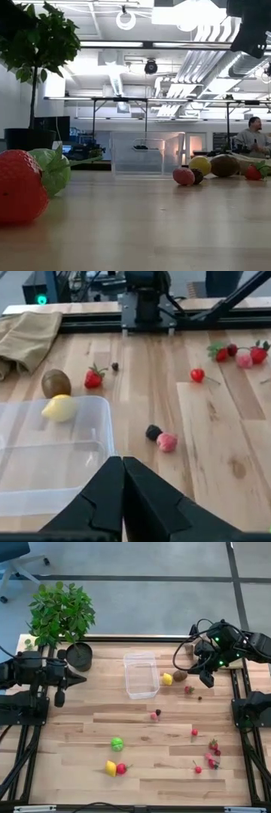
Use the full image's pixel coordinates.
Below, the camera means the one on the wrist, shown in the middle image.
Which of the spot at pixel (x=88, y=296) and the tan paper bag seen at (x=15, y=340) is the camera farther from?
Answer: The spot at pixel (x=88, y=296)
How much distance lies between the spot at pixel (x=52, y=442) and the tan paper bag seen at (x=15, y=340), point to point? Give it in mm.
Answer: Around 309 millimetres
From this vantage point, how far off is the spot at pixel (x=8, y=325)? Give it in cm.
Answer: Around 71.4 centimetres
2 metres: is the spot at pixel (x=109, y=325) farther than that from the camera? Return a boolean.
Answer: False
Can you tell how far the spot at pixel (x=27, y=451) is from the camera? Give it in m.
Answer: Around 0.442 metres
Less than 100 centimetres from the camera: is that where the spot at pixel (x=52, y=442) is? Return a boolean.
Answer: True
